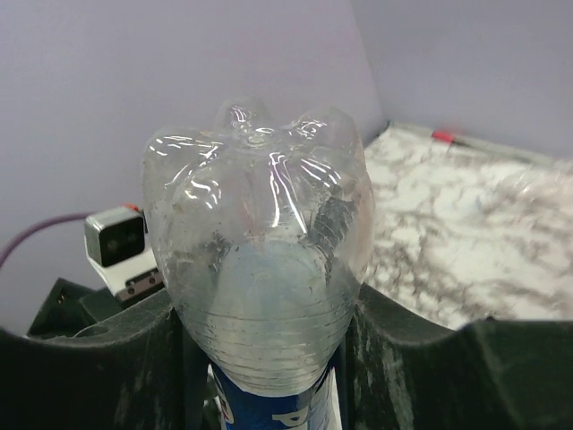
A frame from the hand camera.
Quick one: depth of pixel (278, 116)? 77.3 centimetres
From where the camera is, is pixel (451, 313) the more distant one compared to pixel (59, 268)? nope
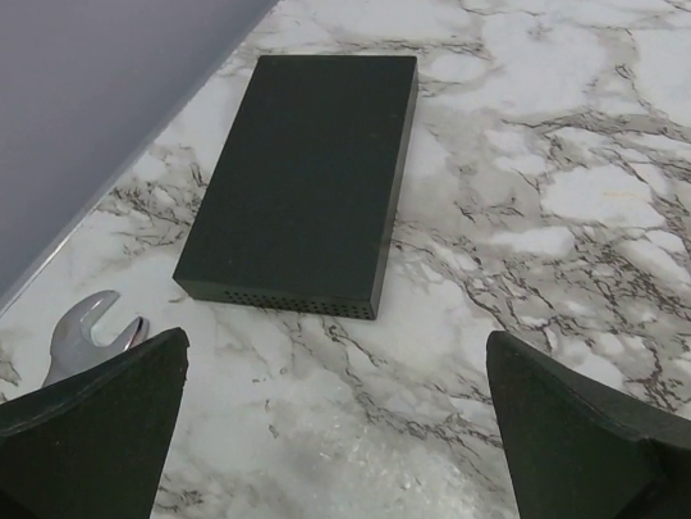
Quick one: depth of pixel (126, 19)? 33.9 centimetres
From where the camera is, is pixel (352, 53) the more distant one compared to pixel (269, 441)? yep
